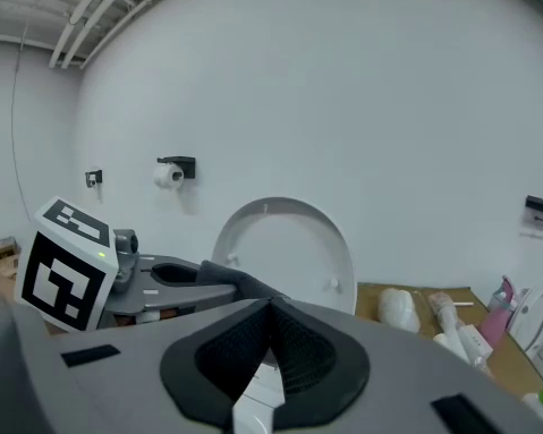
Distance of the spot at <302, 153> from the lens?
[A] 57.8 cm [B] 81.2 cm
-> A
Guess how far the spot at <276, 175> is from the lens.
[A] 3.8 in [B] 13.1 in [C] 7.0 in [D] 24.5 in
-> D
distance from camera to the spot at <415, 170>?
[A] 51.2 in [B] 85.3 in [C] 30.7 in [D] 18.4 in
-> D
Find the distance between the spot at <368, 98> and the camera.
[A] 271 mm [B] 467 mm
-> B
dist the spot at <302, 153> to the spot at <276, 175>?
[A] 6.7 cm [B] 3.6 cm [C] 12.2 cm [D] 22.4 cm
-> C
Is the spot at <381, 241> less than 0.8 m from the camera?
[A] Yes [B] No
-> A
